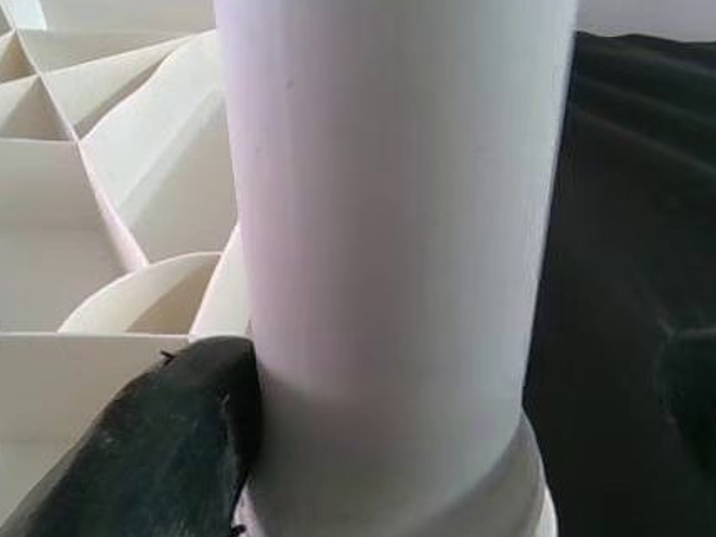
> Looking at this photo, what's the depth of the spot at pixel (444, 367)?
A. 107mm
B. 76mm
B. 76mm
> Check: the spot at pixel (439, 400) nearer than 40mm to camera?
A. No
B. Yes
A. No
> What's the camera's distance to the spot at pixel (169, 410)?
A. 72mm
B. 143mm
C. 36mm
A. 72mm
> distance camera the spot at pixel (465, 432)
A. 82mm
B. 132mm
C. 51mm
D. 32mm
A. 82mm
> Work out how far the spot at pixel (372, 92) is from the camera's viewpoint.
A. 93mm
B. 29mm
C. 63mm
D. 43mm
C. 63mm
